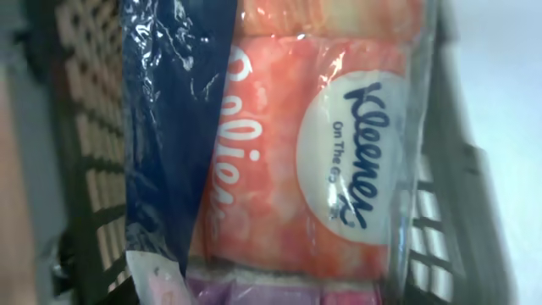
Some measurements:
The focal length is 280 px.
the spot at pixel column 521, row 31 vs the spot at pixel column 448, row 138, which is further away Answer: spot at pixel column 521, row 31
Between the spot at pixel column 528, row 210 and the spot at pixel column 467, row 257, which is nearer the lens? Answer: spot at pixel column 467, row 257
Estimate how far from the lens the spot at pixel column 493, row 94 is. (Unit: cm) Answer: 33.9
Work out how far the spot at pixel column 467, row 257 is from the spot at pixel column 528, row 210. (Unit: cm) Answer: 18.5
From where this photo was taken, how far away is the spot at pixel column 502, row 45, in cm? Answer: 32.1
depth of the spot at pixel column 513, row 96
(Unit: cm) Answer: 32.1
